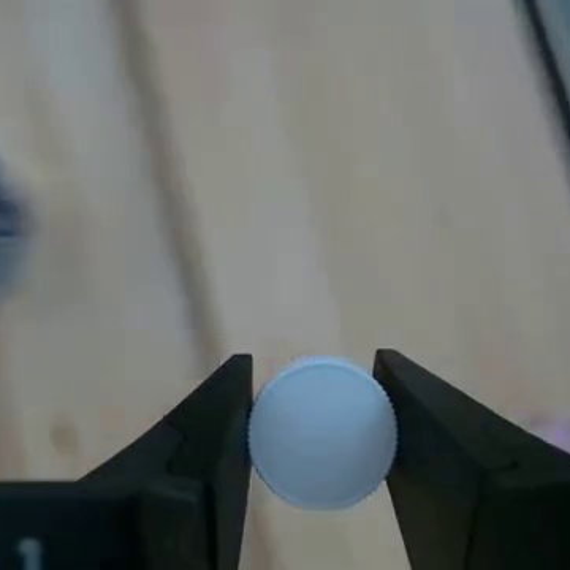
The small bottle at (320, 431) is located 23 millimetres from the end effector's fingertips.
